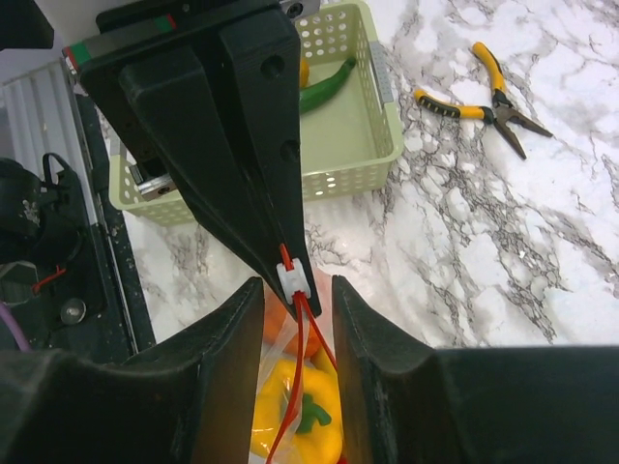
How long would a straight line from the point at (60, 149) to the zipper @ (293, 279) be?
approx. 20.0in
Pick the farther one: the point at (324, 430) or the zipper @ (293, 279).
the point at (324, 430)
Estimate depth: the point at (503, 210).
approx. 16.2in
What's the camera's distance to the point at (218, 213)?
approx. 5.4in
Checking: how far is the point at (366, 204) from my camera right now?
approx. 17.0in
Give me the range from the camera to the point at (450, 283).
approx. 15.6in
How much farther from the camera is the point at (60, 149) than the point at (116, 333)?
approx. 3.5in
What's the distance between the point at (366, 204) and the point at (116, 333)?
approx. 12.4in
